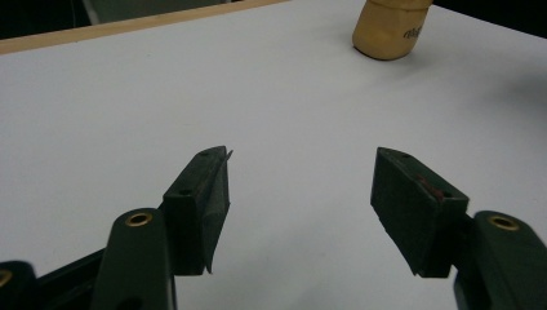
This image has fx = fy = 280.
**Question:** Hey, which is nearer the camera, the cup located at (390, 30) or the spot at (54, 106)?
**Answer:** the spot at (54, 106)

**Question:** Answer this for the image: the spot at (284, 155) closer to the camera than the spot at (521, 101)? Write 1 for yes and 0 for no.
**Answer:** 1

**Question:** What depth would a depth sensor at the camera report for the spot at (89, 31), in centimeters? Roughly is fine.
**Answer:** 40 cm

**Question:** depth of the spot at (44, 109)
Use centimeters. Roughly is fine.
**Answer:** 24 cm

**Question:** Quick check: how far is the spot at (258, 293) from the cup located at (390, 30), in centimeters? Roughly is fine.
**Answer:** 31 cm

